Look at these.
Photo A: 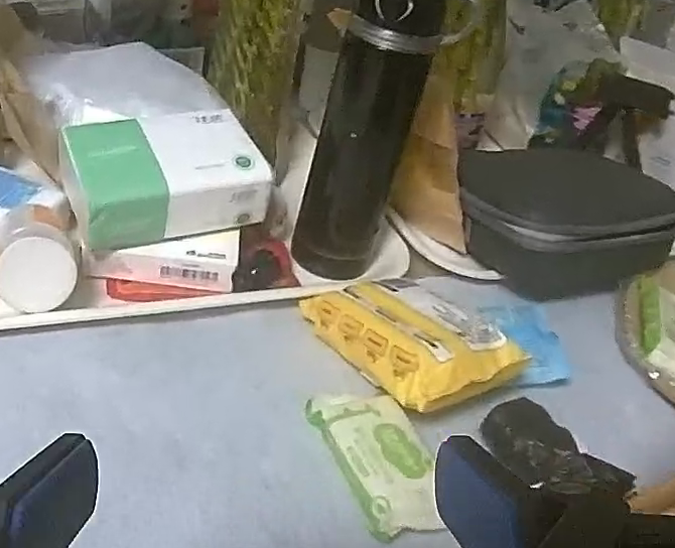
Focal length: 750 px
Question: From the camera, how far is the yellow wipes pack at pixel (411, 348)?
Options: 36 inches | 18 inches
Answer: 18 inches

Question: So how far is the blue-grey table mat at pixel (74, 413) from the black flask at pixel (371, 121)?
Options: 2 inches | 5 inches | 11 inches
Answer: 11 inches

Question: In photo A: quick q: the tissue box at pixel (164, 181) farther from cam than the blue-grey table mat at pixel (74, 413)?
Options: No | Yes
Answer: Yes

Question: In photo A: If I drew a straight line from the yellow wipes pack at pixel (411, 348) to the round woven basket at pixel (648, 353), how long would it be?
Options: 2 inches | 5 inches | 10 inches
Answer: 10 inches

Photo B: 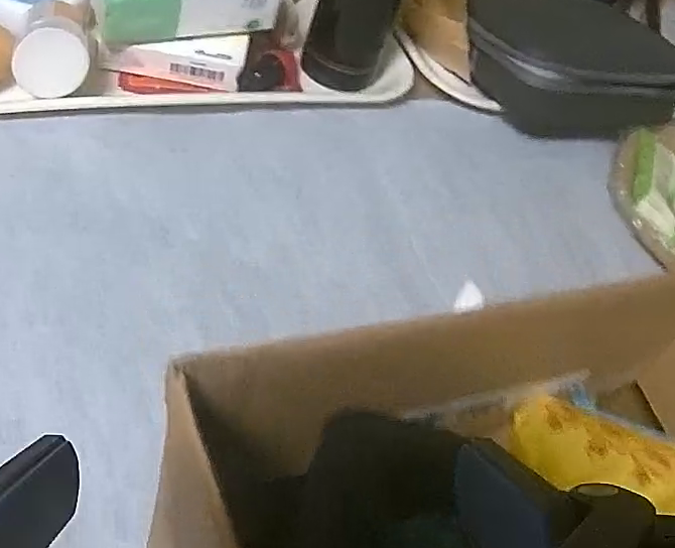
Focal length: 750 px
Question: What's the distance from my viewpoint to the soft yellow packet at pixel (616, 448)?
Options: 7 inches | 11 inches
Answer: 11 inches

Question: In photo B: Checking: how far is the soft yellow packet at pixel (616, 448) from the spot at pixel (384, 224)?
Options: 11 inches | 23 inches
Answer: 11 inches

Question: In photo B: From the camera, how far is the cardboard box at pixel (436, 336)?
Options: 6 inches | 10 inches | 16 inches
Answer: 10 inches

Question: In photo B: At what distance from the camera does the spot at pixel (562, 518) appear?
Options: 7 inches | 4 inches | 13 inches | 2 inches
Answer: 4 inches

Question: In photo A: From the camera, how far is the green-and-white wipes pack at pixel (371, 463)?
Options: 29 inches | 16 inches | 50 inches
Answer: 16 inches

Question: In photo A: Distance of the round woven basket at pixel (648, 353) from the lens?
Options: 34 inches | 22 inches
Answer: 22 inches

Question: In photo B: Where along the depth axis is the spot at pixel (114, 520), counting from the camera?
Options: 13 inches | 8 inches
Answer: 13 inches

